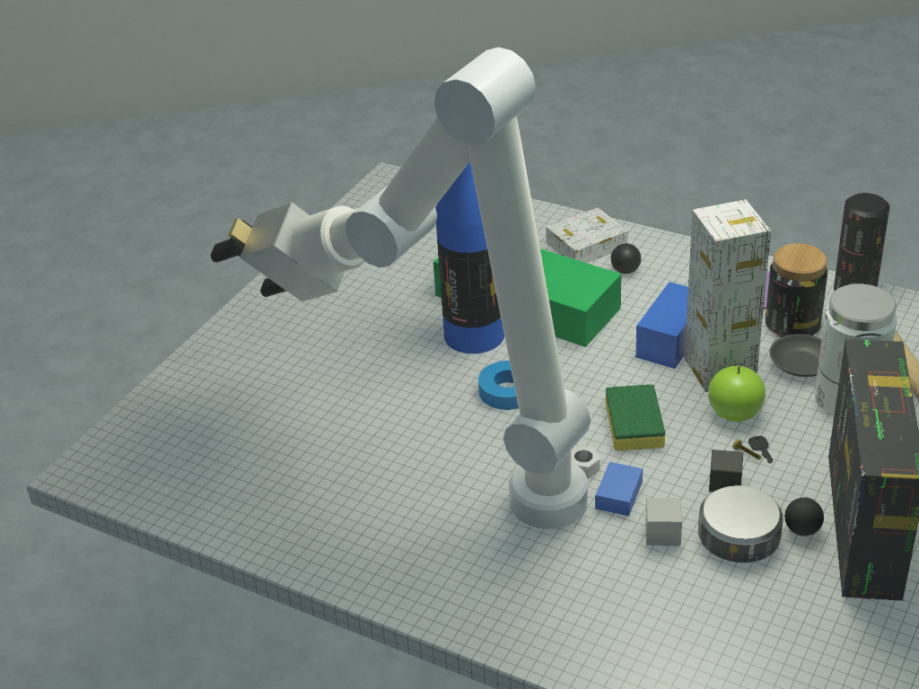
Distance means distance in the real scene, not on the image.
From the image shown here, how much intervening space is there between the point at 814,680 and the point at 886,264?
2126 millimetres

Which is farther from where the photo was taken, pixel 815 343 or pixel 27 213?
pixel 27 213

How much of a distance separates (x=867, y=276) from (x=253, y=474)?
2.584 feet

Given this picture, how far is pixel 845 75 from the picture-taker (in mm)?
4039

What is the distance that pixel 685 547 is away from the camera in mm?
1495

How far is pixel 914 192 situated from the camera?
3.547 meters

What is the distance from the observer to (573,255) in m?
1.897

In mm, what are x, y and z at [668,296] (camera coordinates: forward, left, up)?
(1761, -255, 59)

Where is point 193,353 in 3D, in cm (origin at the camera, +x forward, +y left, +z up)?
(179.9, 33.2, -1.2)

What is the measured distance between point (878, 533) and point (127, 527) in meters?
0.782

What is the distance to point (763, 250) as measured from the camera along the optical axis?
158.4 centimetres

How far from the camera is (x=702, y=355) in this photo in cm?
167.4

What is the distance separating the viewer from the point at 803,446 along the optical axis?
1608mm

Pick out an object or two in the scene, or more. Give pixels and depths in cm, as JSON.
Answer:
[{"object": "nut", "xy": [587, 457], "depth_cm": 160.1}, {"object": "block", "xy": [725, 469], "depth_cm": 153.6}]

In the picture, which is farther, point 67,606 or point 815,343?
point 67,606

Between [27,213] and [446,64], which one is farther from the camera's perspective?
[446,64]

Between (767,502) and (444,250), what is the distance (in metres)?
0.478

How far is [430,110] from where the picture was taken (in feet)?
13.127
